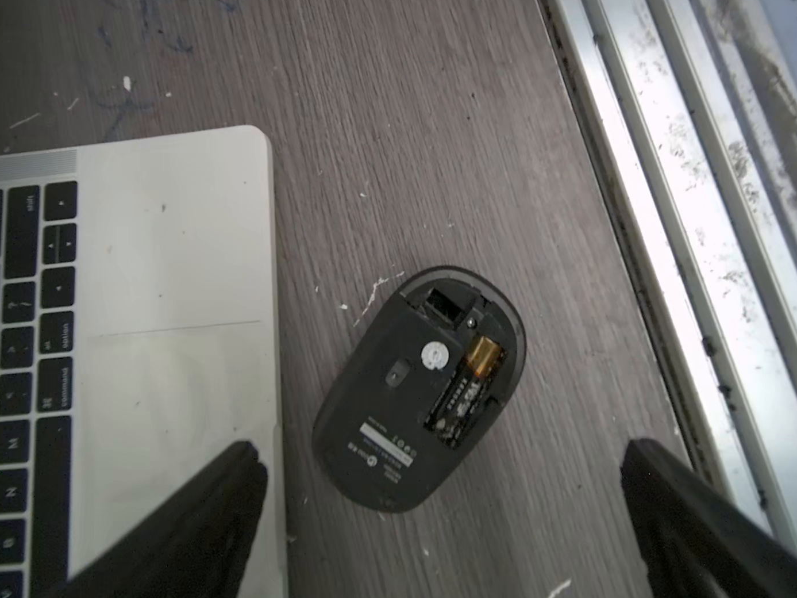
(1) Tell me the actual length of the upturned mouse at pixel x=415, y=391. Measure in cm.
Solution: 9.5 centimetres
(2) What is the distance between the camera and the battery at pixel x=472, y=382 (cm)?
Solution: 14.7 centimetres
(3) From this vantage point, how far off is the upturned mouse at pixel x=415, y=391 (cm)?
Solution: 14.6 centimetres
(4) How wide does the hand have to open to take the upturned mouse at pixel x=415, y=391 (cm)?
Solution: 5.9 centimetres
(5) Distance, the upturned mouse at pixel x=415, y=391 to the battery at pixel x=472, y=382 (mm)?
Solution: 22 millimetres
